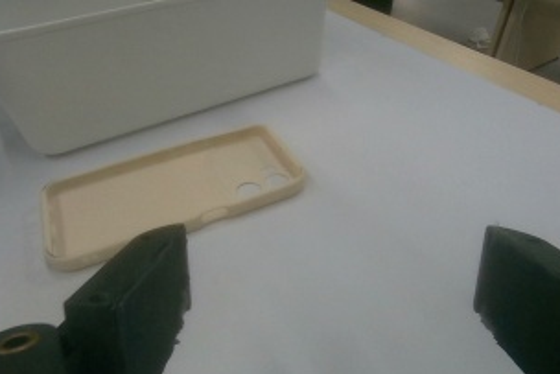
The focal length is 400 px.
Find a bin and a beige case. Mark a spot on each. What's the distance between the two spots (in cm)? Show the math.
Bin: pixel (144, 56), depth ≈ 29.0 cm
Beige case: pixel (155, 194), depth ≈ 27.3 cm
Offset across the image ≈ 10.3 cm
Depth offset = 29.0 - 27.3 = 1.7 cm
Total distance = √(offset across the image² + depth offset²) = √(10.3² + 1.7²) = 10.4 cm
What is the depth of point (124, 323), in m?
0.065
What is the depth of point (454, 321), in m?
0.204
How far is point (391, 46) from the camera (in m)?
0.442
